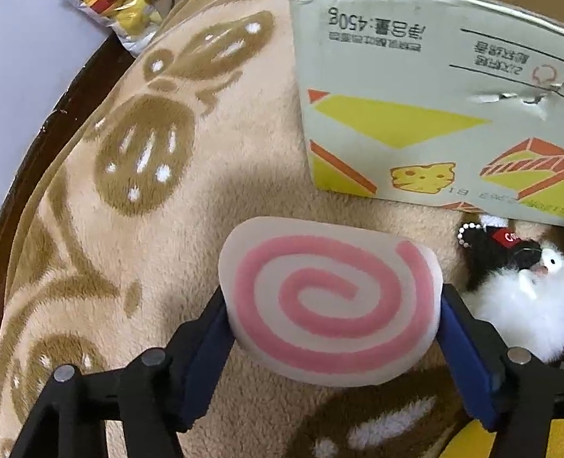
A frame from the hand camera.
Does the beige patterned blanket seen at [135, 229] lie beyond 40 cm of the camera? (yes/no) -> No.
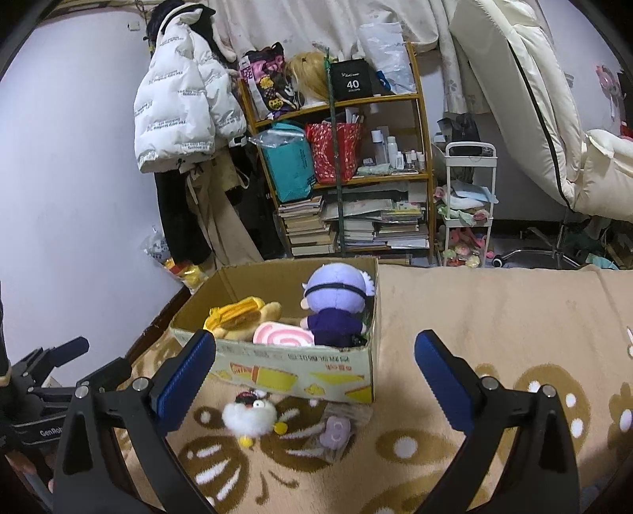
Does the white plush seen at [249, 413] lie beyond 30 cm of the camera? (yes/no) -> No.
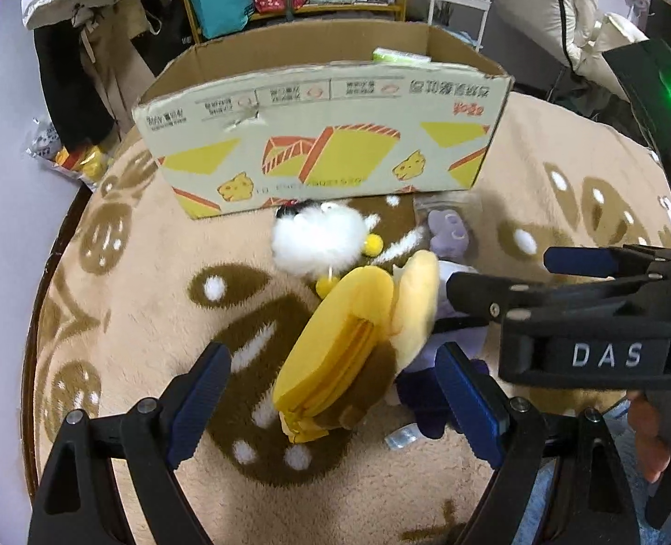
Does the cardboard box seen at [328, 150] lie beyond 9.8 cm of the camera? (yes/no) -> Yes.
